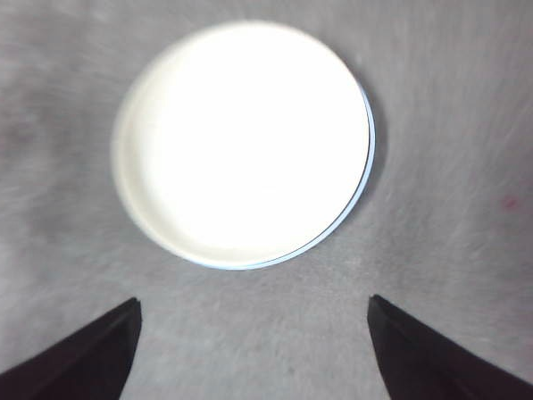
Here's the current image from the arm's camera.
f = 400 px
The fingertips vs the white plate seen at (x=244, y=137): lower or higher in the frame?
Lower
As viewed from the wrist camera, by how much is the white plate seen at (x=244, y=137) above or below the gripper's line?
Up by 0.6 centimetres
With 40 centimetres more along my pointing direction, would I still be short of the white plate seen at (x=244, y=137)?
No
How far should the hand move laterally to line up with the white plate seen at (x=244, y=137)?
Left by 0.9 centimetres
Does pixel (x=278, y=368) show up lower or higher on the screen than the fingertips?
Lower
